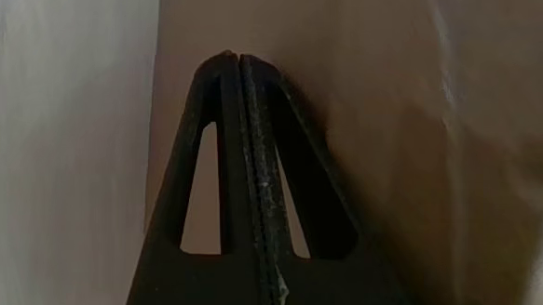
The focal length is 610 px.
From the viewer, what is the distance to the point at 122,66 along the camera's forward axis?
0.758 feet

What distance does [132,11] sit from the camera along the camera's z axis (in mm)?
220

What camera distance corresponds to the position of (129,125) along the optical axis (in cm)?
24.7

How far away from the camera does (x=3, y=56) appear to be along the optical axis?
0.20 meters

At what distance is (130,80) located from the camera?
0.24 metres

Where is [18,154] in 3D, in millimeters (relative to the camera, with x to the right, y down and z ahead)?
(-100, 1, 228)

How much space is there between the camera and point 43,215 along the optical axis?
0.25 metres

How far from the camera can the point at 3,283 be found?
25.8cm

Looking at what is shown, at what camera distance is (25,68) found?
0.21 m

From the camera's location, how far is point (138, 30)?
0.740 feet

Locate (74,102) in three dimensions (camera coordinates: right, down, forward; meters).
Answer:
(-0.077, -0.019, 0.228)
